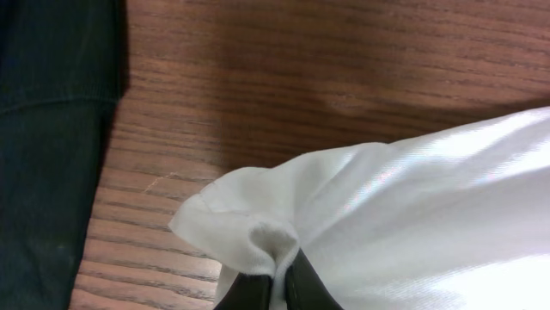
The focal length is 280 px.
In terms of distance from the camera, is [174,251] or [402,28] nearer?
[402,28]

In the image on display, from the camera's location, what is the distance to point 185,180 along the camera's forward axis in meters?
0.138

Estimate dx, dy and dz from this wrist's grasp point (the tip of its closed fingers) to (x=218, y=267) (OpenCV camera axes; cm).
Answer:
(-3.0, 2.5, 5.1)

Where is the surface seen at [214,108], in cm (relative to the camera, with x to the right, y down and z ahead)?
(-3.0, -2.2, 13.2)

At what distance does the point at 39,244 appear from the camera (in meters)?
0.140

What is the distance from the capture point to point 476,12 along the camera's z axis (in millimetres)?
122

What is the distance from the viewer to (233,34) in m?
0.126

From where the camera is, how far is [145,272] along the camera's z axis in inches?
5.79

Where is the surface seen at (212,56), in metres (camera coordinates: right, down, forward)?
(-0.030, -0.045, 0.128)

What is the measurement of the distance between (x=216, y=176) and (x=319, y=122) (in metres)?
0.056

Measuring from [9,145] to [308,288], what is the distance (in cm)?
15.4

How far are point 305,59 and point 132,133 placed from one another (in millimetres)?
89

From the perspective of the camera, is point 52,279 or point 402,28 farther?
point 52,279

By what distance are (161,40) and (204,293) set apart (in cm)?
12.8

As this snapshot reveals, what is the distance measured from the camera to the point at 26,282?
14.4 cm

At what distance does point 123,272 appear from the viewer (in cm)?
14.7

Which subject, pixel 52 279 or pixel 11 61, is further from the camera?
pixel 52 279

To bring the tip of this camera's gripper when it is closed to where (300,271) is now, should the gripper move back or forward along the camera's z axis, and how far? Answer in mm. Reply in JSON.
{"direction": "back", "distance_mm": 26}

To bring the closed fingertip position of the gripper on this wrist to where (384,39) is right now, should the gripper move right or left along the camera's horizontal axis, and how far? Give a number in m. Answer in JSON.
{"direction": "right", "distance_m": 0.049}

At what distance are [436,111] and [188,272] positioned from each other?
147 millimetres

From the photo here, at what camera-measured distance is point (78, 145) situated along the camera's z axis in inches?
5.16

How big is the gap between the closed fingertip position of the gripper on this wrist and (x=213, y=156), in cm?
6.0

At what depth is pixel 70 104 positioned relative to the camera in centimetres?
12.7

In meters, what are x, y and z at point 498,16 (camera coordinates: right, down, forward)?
(0.098, -0.061, 0.122)

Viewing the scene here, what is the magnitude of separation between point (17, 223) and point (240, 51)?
13.9 cm
